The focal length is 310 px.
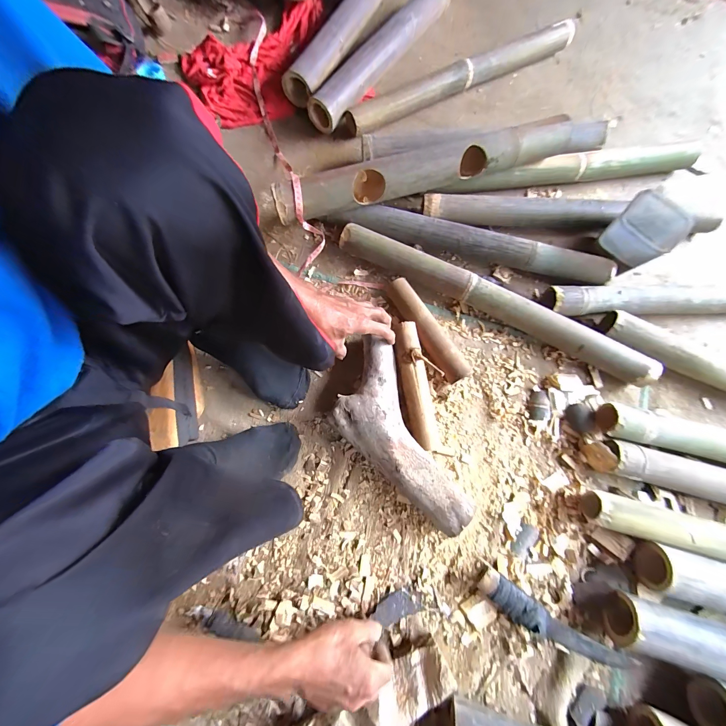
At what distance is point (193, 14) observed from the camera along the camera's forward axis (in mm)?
857

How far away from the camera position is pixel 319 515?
553 millimetres

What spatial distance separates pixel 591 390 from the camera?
1.983 feet

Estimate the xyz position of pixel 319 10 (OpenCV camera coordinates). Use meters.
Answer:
(-0.122, -0.985, 0.874)

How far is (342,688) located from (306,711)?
203 millimetres

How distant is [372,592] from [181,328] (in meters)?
0.51

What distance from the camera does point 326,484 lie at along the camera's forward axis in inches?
22.39

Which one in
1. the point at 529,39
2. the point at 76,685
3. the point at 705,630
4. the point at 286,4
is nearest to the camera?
the point at 76,685

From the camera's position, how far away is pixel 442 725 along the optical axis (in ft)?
1.56

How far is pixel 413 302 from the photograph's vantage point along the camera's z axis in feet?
2.00

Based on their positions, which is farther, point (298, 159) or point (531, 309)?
point (298, 159)

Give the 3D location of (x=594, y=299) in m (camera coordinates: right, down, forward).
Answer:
(0.448, -0.123, 0.605)

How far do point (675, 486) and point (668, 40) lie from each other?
1.00 metres

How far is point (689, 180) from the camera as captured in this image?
70.4 centimetres

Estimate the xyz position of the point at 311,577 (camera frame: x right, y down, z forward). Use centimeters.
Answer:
(-8.7, 36.2, 52.8)

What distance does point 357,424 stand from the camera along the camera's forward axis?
536 millimetres

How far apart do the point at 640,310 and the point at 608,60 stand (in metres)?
0.63

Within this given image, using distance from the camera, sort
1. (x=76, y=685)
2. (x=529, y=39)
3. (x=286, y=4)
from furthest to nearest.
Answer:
(x=286, y=4), (x=529, y=39), (x=76, y=685)

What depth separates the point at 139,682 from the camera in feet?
0.97

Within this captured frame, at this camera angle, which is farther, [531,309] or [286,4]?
[286,4]

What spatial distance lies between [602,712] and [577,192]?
0.96 m

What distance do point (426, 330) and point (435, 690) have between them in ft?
1.84

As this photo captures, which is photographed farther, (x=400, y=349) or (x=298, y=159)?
(x=298, y=159)
